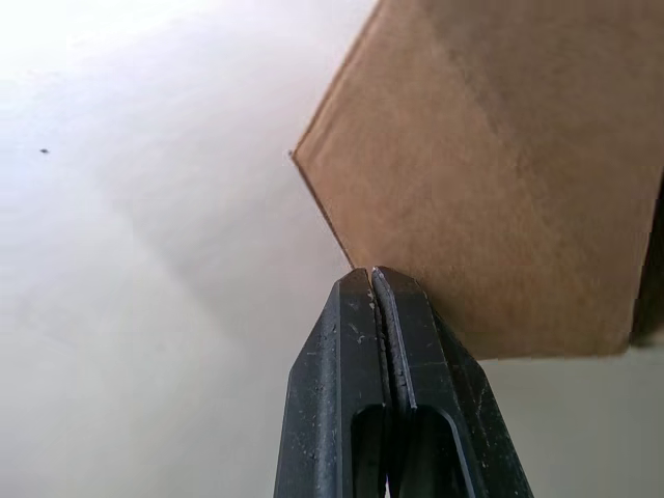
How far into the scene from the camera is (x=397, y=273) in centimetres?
8.6

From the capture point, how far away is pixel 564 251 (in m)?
0.067

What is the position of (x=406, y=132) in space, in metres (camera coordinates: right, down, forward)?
(0.014, -0.022, 0.077)

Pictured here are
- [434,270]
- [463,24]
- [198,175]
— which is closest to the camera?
[463,24]

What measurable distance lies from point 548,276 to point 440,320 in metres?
0.020

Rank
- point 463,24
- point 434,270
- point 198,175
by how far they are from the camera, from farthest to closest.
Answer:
point 198,175
point 434,270
point 463,24

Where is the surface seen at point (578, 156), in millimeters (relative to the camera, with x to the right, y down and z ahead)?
(38, -14, 62)

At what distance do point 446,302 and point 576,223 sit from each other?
0.031 m

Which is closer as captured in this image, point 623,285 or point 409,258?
point 623,285

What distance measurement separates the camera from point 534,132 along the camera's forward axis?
0.207 ft

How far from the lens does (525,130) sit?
6.4 cm

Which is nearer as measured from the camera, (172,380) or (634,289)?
(634,289)

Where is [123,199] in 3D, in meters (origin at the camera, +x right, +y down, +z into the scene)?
(-0.061, -0.014, 0.121)

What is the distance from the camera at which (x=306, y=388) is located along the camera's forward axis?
0.204 feet

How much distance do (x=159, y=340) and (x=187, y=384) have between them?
13 mm

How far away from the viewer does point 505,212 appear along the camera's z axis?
0.070 metres

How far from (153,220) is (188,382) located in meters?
0.049

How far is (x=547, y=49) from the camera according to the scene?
6.0 cm

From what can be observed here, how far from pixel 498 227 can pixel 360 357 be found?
3.3 cm

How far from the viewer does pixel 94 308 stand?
102mm

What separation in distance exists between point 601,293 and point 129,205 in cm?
11.8

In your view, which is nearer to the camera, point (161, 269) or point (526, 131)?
point (526, 131)

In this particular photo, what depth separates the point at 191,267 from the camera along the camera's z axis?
11.3 cm
